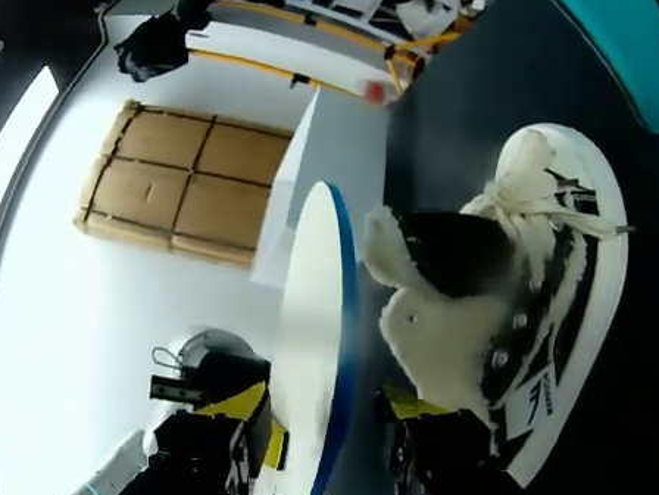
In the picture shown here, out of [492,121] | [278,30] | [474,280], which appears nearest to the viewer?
[474,280]

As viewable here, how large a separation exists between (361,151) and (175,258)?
1287 mm

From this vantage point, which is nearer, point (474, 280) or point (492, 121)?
point (474, 280)

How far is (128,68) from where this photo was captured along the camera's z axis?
115.1 cm

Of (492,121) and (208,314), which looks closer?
(492,121)

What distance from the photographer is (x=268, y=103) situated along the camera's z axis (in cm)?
186.4

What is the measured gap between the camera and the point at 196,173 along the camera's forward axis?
4.903 ft

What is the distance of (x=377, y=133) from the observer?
1.713ft

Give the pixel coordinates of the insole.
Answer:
[311,399]

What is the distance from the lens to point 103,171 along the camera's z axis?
132.1 centimetres

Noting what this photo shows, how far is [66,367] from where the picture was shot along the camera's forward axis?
1.09 m

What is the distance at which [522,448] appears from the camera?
0.12 metres

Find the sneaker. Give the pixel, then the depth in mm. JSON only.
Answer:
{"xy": [522, 296], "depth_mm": 116}

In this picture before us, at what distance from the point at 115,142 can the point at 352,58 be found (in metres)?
1.62

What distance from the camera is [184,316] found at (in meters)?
1.40

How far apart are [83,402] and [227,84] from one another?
2.10 meters

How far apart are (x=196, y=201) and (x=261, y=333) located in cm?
74.8

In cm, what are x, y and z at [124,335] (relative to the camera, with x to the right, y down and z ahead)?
(-102.7, 41.2, 126.3)

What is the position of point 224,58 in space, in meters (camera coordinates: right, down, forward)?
(-0.501, -0.936, 1.254)
